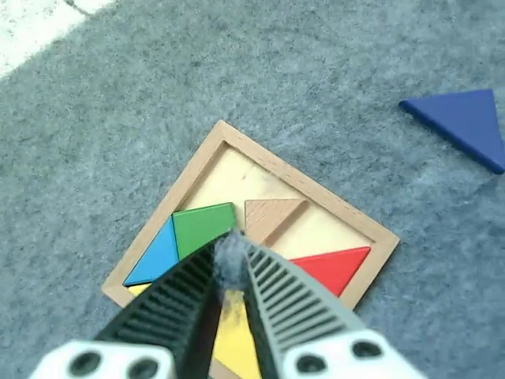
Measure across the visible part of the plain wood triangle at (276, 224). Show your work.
Real size ≈ 2.3 cm
Opposite edges: (276, 199), (276, 239)
Size in the image = 239 - 199 = 40 px
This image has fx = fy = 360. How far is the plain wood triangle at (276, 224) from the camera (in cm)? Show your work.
Distance = focal length · real size / size in the image = 360 · 2.3 / 40 = 20.7 cm
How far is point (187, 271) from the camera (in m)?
0.109
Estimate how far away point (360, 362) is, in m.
0.071
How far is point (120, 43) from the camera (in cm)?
23.1
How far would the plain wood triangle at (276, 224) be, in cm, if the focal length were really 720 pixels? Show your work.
Distance = focal length · real size / size in the image = 720 · 2.3 / 40 = 41.4 cm
